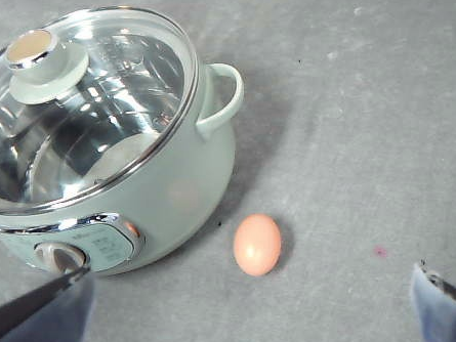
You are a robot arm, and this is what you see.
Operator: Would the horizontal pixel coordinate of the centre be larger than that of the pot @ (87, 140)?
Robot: yes
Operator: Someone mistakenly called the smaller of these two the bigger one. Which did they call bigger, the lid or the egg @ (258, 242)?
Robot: the egg
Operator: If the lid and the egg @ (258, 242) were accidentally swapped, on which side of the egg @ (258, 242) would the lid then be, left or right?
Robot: right
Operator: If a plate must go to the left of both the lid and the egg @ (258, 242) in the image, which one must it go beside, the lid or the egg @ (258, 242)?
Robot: the lid
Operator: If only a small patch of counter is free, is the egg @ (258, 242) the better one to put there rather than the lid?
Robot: yes
